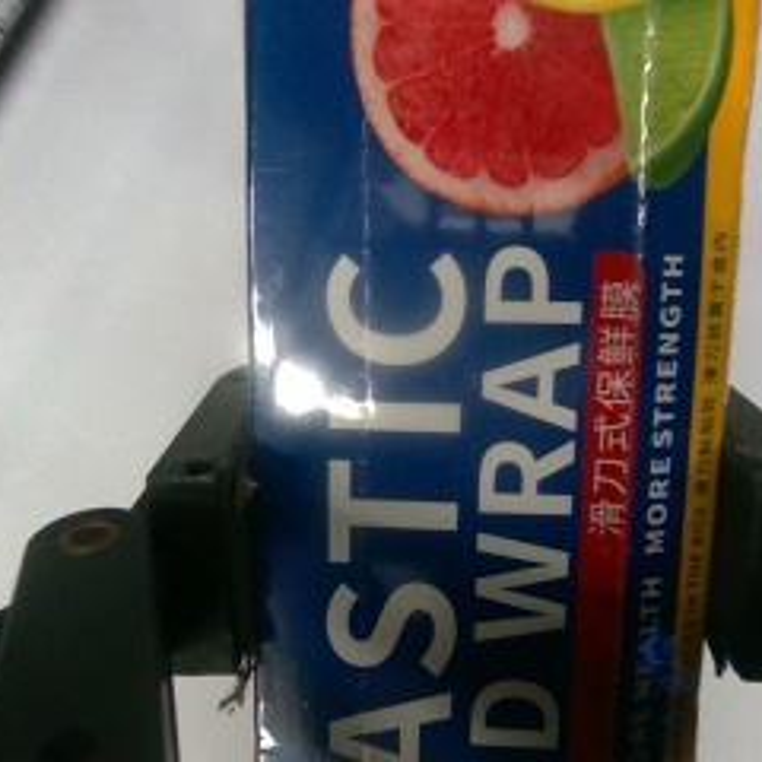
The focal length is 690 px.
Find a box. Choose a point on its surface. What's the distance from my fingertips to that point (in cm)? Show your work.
Where the fingertips would meet: pixel (450, 420), depth ≈ 11.2 cm
Box: pixel (496, 138), depth ≈ 5.8 cm
Ahead = object depth - fingertip depth = 5.8 - 11.2 = -5.4 cm
Right of the fingertips ≈ 0.0 cm
Down from the fingertips ≈ -2.7 cm
Total distance = sqrt(ahead^2 + right^2 + down^2) = sqrt((-5.4)^2 + 0.0^2 + (-2.7)^2) = 6.0 cm
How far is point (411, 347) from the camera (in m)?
0.062
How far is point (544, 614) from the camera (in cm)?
6.5
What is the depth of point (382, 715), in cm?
6.7
